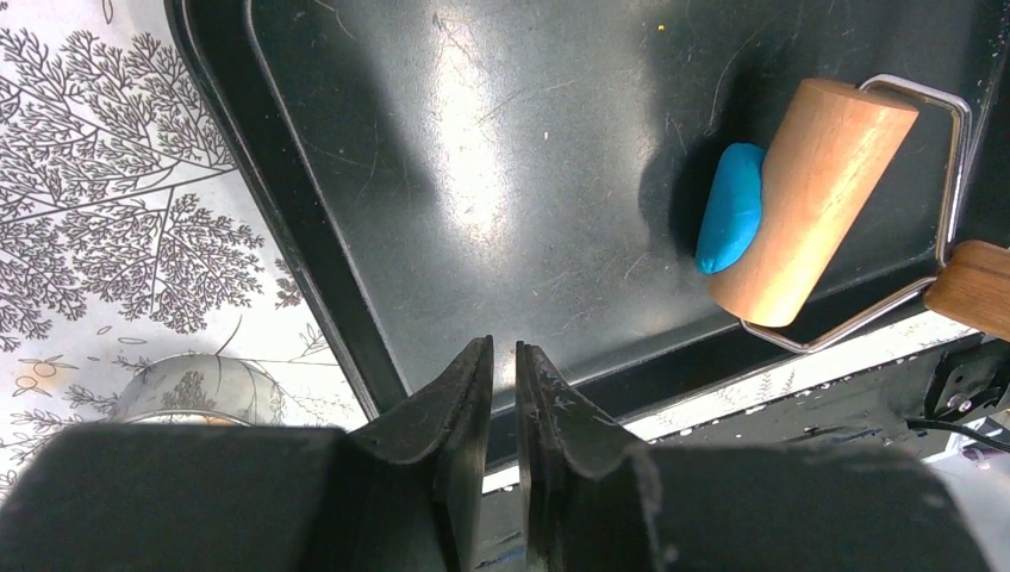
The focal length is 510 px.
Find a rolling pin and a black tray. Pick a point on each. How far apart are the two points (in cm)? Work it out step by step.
Rolling pin: at (843, 130), depth ≈ 17.6 cm
Black tray: at (478, 142), depth ≈ 19.6 cm
Gap across the image ≈ 12.8 cm
Depth gap = 19.6 - 17.6 = 2.0 cm
Total distance = sqrt(gap across the image^2 + depth gap^2) = sqrt(12.8^2 + 2.0^2) = 13.0 cm
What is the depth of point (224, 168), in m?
0.178
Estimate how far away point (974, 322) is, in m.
0.177
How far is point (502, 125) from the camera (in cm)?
19.5
